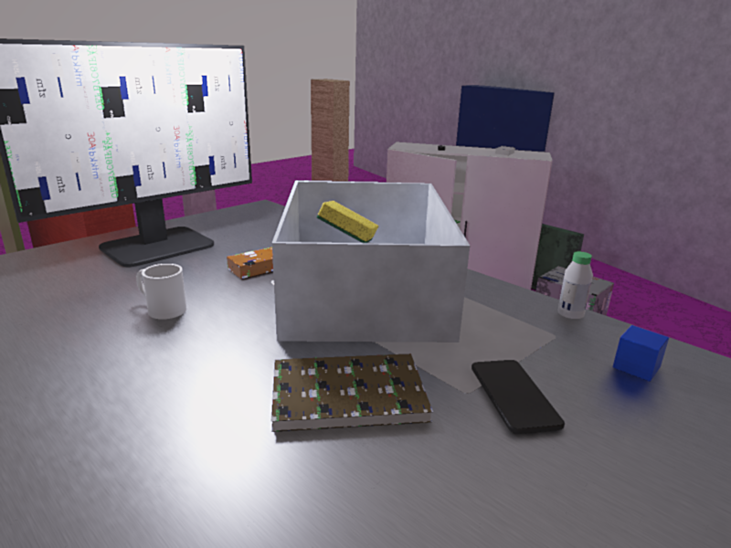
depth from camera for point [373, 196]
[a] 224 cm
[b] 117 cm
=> [b]
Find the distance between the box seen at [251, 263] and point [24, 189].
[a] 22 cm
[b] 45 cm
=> [b]
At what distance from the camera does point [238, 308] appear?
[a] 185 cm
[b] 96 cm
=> [b]
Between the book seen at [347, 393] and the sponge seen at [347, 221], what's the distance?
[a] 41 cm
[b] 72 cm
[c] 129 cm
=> [a]
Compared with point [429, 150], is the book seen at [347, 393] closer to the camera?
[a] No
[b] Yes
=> [b]
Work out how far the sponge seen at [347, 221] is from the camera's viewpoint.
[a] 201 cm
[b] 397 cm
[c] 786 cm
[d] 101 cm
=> [d]
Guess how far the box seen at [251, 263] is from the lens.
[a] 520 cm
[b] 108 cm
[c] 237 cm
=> [b]
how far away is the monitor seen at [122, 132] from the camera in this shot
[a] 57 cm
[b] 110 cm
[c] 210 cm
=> [b]
